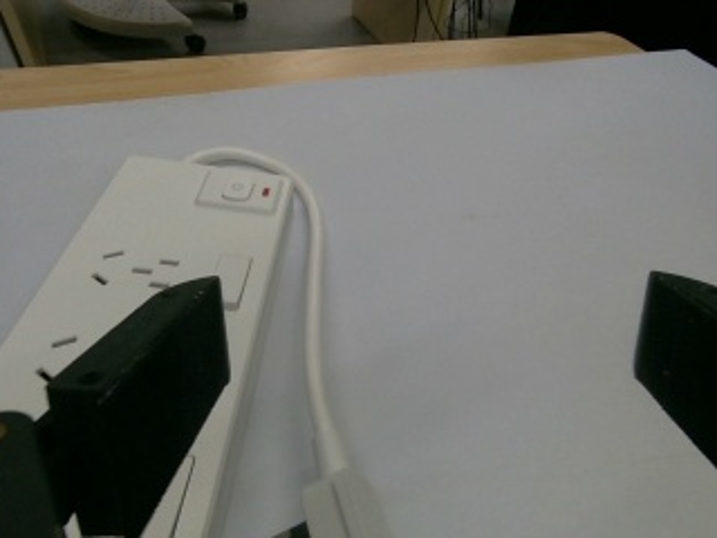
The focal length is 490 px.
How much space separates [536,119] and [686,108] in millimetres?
176

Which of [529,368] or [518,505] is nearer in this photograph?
[518,505]

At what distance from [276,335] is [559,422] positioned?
0.131 m

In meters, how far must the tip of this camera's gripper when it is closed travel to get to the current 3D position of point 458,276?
0.152

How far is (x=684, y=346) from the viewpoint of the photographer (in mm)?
81

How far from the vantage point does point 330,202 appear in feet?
0.943

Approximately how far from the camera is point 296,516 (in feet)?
0.569

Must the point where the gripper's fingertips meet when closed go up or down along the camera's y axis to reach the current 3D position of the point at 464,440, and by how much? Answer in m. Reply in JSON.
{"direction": "down", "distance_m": 0.063}

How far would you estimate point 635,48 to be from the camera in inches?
22.72

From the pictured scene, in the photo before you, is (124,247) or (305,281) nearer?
(124,247)

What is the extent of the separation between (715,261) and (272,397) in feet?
0.929

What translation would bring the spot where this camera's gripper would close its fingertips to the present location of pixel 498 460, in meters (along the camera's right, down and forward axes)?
(0.042, 0.070, 0.082)

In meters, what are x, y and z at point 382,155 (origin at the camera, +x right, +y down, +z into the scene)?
(0.016, -0.076, 0.326)

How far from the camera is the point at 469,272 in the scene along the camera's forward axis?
26.4 centimetres

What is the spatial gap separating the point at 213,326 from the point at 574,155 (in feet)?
1.111

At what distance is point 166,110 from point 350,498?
28.2cm

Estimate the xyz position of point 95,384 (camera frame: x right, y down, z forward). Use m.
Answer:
(-0.035, 0.015, 0.066)

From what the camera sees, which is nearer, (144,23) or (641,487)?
(641,487)

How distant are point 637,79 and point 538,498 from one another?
0.448 meters

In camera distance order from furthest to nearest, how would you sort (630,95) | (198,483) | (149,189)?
1. (630,95)
2. (149,189)
3. (198,483)

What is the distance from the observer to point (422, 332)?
0.763 feet

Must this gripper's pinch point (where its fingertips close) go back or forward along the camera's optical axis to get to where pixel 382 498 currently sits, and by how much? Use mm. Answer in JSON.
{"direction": "forward", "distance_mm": 68}

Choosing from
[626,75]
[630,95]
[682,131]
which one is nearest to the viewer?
[682,131]

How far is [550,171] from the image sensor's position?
33.9 centimetres

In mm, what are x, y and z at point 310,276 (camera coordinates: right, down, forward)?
(-23, 4, 234)

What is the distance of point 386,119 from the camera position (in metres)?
0.355

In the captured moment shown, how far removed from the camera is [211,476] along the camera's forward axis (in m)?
0.155
